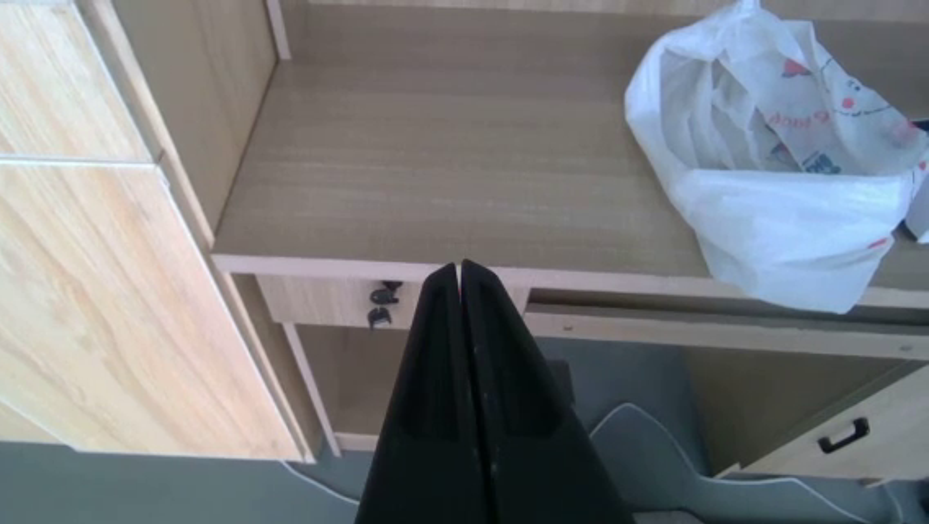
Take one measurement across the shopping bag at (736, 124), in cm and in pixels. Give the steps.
True size ≈ 27.6 cm
Edges: (655, 45), (879, 263)
Apparent size = √((879 - 655)² + (263 - 45)²) = 313 px
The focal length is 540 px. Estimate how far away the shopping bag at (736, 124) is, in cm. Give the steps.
Distance = focal length · true size / apparent size = 540 · 27.6 / 313 = 47.6 cm
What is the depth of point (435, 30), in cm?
63.7
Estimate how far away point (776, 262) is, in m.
0.39
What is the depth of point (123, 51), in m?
0.32
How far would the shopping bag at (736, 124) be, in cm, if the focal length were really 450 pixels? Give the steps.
Distance = focal length · true size / apparent size = 450 · 27.6 / 313 = 39.7 cm
